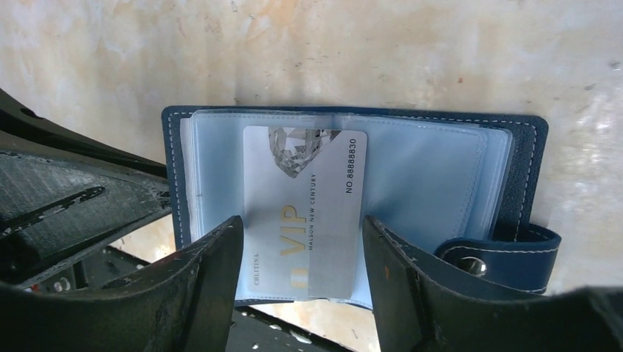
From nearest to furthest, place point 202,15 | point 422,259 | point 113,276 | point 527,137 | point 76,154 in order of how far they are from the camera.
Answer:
1. point 422,259
2. point 527,137
3. point 76,154
4. point 202,15
5. point 113,276

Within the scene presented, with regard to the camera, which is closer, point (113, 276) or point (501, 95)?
point (501, 95)

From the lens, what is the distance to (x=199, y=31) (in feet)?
0.570

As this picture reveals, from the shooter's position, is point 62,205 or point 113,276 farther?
point 113,276

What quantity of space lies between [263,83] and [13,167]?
11.1 centimetres

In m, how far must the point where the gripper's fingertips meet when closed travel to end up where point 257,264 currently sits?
0.032

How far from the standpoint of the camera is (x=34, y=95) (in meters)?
0.262

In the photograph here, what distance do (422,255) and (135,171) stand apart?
0.429ft

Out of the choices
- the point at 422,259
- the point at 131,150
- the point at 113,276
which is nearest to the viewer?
the point at 422,259

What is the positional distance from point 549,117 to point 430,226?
0.060 metres

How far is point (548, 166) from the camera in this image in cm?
11.8

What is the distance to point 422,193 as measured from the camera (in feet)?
0.435

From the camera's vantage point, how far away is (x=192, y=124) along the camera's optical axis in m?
0.138

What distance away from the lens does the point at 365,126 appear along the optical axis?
0.137m

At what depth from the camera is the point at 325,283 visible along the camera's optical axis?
15.5 cm

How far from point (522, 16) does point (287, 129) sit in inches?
3.80

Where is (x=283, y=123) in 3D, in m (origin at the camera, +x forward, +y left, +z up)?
(0.139, 0.012, 0.024)

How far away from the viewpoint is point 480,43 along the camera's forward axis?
118mm

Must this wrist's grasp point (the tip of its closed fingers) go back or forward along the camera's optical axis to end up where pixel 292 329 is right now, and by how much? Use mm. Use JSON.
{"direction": "forward", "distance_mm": 47}

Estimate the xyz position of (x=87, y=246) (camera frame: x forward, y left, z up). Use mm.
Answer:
(143, 102, -31)

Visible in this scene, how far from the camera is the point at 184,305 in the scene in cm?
7.6

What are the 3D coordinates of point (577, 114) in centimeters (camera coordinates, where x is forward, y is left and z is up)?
(11.1, -9.4, 2.3)

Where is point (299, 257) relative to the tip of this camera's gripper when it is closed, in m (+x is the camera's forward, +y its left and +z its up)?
(0.003, 0.002, -0.017)

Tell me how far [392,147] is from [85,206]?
0.138 meters

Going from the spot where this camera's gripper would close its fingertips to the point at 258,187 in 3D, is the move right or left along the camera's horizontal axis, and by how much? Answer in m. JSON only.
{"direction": "left", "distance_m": 0.021}

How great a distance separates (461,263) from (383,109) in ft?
0.231

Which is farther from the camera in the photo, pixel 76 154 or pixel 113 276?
pixel 113 276
